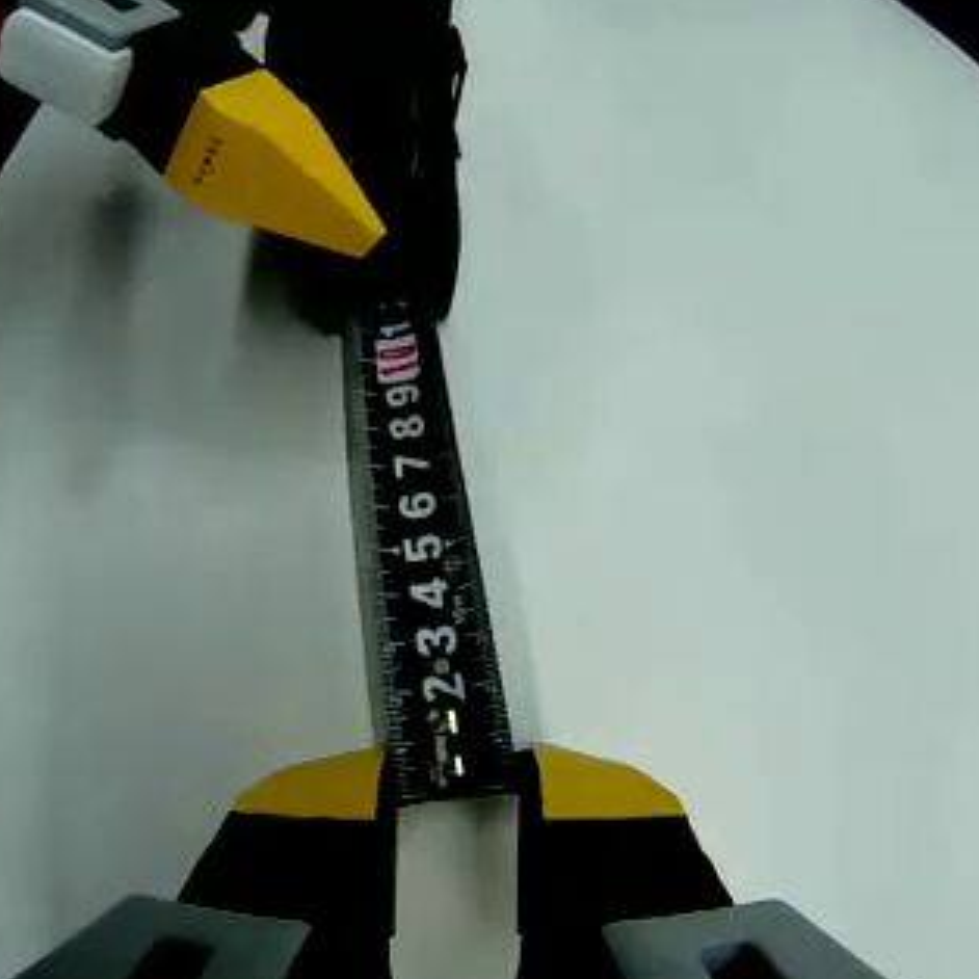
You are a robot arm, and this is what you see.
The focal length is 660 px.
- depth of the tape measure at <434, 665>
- 11.4 centimeters.
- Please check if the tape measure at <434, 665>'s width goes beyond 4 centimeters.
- No.
